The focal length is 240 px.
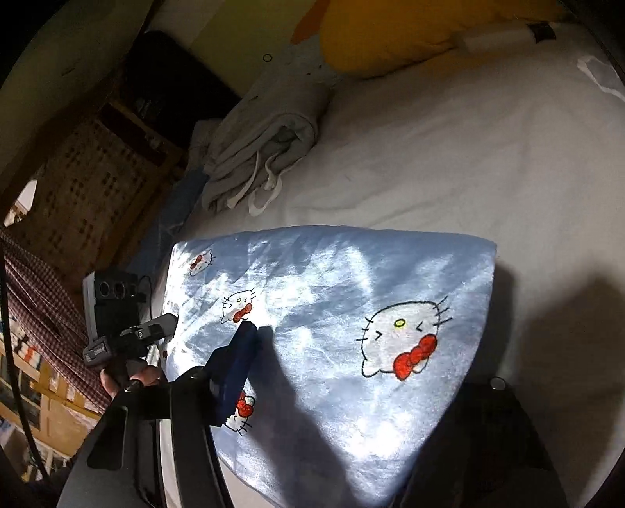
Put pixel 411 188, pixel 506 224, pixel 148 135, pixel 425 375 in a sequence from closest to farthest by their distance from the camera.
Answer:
pixel 425 375 → pixel 506 224 → pixel 411 188 → pixel 148 135

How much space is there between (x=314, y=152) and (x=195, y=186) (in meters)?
0.743

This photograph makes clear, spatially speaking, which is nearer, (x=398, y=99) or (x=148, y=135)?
(x=398, y=99)

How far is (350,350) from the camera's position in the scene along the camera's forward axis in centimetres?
8.4

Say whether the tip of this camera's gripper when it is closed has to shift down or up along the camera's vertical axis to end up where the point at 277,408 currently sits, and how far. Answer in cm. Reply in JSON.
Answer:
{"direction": "down", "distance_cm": 2.4}

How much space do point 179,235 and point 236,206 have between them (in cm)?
44.0

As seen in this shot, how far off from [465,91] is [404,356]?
0.232 metres

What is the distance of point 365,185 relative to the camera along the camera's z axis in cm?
17.4

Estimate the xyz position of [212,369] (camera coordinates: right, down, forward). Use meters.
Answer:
(-0.041, 0.043, 0.086)

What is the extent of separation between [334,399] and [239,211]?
1.102 feet

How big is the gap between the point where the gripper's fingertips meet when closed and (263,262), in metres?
0.049

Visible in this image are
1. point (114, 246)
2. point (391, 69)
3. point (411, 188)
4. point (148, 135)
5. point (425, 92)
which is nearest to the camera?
point (411, 188)

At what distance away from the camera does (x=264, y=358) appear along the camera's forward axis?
104mm

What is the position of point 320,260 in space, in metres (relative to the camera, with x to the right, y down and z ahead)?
(0.004, -0.002, 0.117)

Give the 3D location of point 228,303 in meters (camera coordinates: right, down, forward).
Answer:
(-0.052, 0.025, 0.144)

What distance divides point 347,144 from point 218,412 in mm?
254

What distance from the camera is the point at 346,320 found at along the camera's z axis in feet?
0.300

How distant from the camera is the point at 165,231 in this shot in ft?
2.404

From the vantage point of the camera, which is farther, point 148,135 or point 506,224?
point 148,135

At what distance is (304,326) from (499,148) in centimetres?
15.1

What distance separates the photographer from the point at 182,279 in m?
0.195

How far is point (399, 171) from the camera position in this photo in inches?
6.05

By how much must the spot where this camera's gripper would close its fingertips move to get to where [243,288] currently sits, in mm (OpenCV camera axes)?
(-42, -21, 12)

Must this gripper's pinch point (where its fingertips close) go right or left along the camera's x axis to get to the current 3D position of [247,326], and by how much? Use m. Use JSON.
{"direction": "left", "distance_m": 0.034}

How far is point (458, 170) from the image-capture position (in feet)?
0.386

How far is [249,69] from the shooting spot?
75.1cm

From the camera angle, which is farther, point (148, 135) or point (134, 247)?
point (148, 135)
